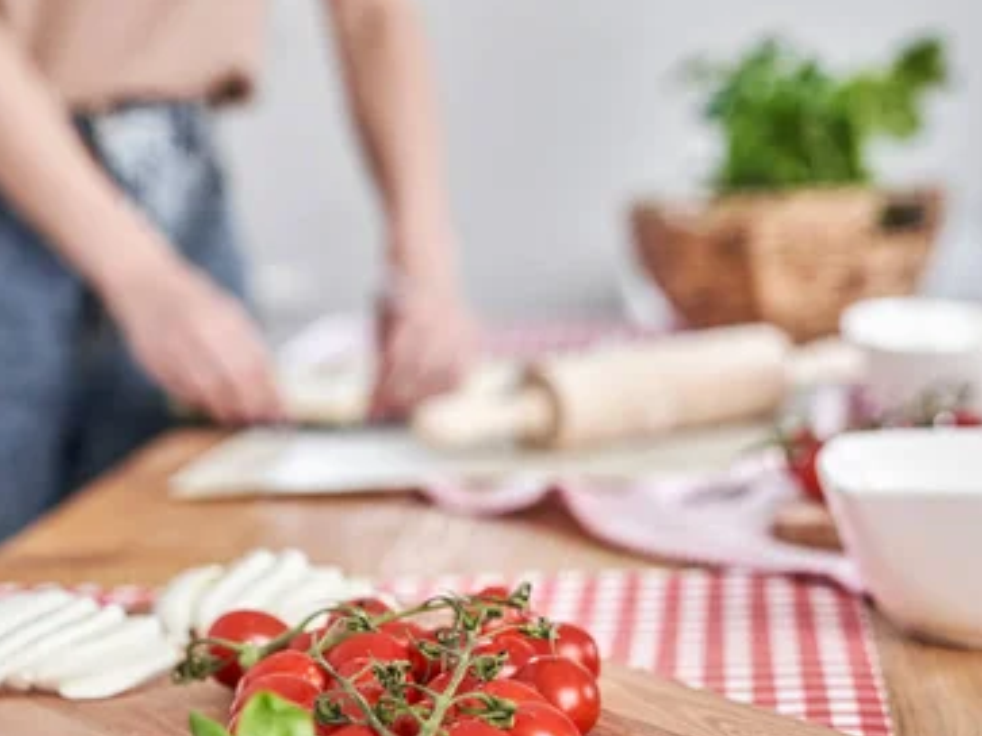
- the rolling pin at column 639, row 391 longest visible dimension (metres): 0.3
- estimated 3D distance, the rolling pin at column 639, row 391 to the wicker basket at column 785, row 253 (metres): 0.3
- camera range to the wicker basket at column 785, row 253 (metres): 2.5
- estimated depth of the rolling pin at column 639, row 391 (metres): 2.2
